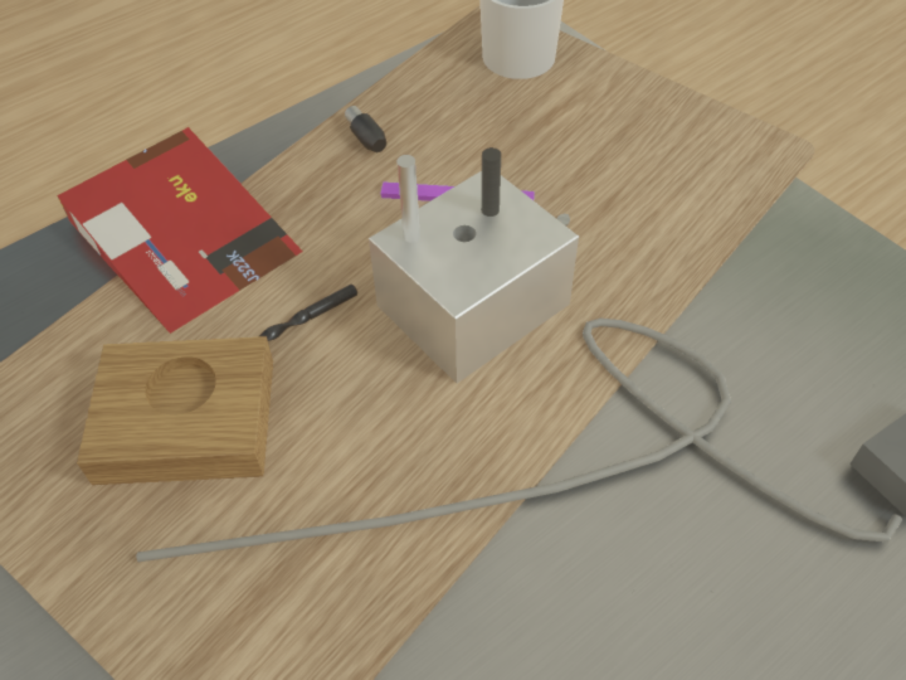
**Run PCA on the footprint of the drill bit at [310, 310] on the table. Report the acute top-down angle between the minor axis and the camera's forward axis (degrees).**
35

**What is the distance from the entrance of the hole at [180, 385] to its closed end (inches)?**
0.3

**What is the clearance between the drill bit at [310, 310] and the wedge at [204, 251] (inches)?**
1.4

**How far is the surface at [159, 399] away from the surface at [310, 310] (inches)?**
3.5

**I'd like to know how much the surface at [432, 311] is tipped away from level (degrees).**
90

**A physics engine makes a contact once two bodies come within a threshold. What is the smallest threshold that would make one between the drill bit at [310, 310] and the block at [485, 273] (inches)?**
0.5

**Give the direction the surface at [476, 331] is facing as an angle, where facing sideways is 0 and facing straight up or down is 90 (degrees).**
0

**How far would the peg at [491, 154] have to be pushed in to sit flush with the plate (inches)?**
1.4

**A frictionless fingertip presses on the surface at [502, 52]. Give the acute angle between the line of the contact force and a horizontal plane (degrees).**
3

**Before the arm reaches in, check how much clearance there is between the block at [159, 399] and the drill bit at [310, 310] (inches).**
0.2

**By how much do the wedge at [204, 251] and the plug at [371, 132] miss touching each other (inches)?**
3.0

